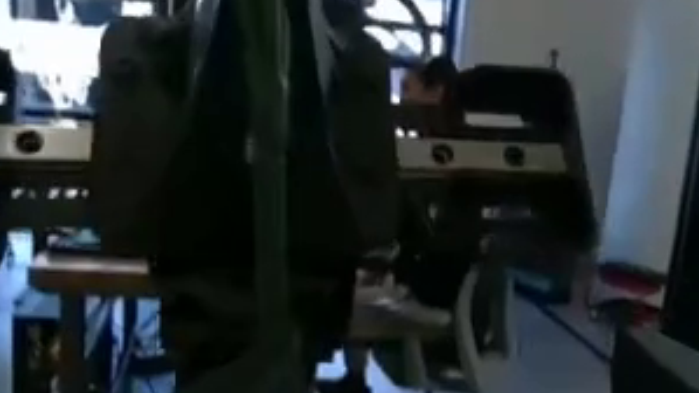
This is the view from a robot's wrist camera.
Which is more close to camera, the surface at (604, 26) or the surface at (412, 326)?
the surface at (412, 326)
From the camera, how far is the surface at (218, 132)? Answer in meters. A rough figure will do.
0.2 m
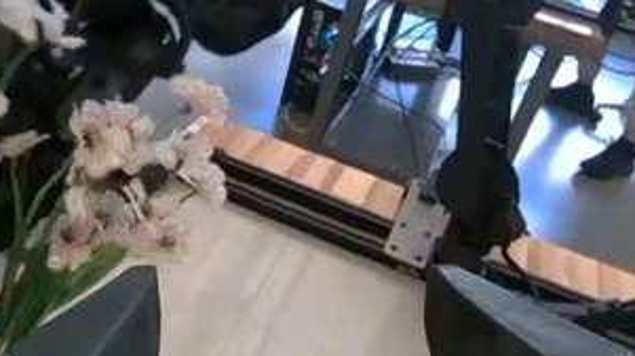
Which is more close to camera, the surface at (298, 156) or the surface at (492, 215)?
the surface at (492, 215)
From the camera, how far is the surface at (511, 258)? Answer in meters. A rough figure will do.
0.9 m
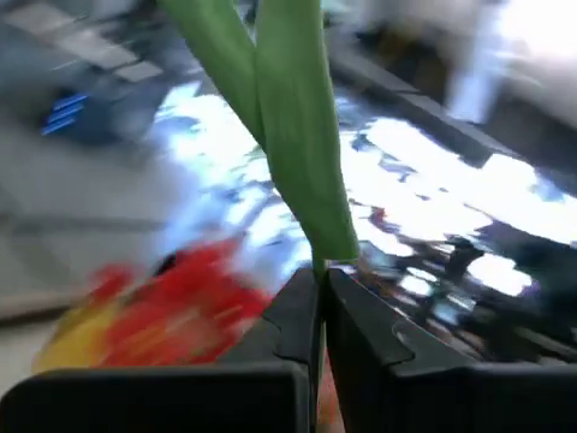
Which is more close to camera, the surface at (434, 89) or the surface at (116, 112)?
the surface at (116, 112)
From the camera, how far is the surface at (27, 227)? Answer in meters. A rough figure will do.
2.0 m
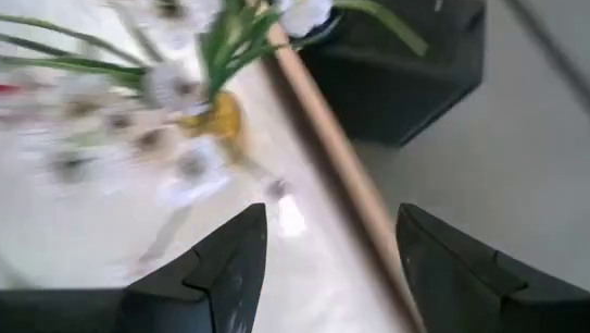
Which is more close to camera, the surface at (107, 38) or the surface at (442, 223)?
the surface at (442, 223)
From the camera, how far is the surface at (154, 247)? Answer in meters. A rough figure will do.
0.4 m
